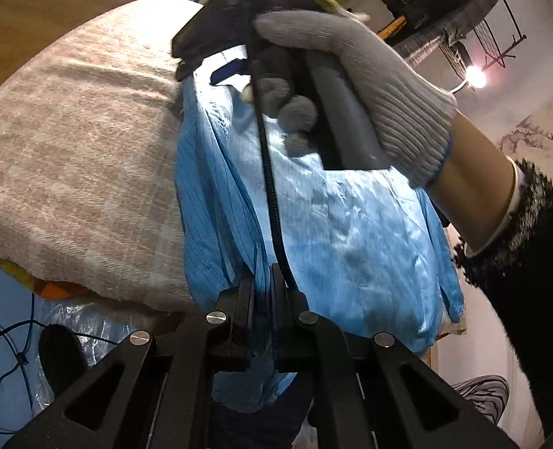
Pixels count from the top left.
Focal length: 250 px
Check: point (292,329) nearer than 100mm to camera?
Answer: Yes.
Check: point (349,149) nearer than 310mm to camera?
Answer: Yes.
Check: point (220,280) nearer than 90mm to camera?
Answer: No.
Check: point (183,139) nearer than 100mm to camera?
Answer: No.
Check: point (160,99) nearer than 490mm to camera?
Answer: Yes.
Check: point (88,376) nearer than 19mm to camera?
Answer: No.
